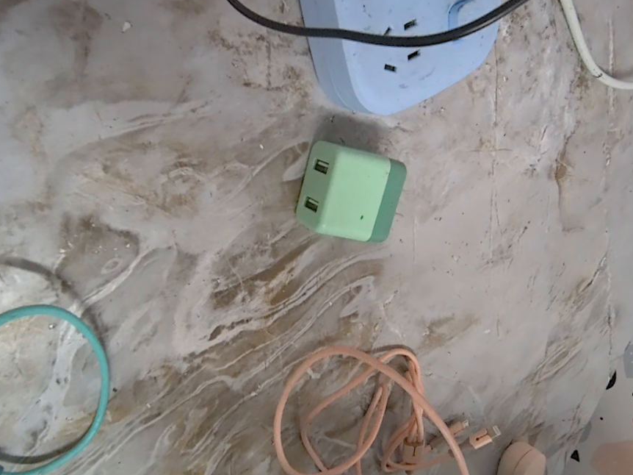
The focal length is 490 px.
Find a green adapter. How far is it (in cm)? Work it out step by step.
Pixel: (349, 195)
Opposite edges: (302, 182), (396, 206)
Apparent span = √((396 - 302)² + (206 - 182)²) = 97 px
True span ≈ 4.9 cm
Depth = focal length × true span / apparent span = 490 × 4.9 / 97 = 24.8 cm
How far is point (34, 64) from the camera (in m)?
0.177
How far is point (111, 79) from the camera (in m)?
0.191
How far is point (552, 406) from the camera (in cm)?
48.4
